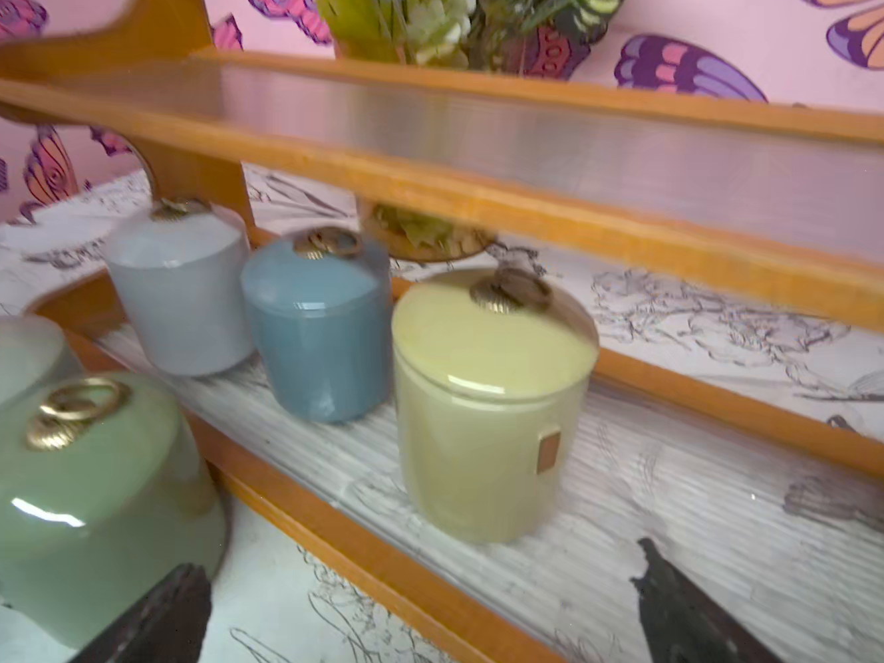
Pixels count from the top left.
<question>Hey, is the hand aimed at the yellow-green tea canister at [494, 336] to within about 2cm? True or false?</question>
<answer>False</answer>
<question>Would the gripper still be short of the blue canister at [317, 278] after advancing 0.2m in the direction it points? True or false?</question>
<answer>False</answer>
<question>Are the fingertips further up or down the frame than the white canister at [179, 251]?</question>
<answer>Down</answer>
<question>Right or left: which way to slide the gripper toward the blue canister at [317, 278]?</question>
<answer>Left</answer>
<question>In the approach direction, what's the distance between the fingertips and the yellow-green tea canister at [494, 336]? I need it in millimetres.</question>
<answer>80mm</answer>
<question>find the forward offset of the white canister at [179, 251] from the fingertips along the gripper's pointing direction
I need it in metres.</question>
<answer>0.166m</answer>
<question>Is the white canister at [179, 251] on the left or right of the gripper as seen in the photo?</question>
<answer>Left</answer>
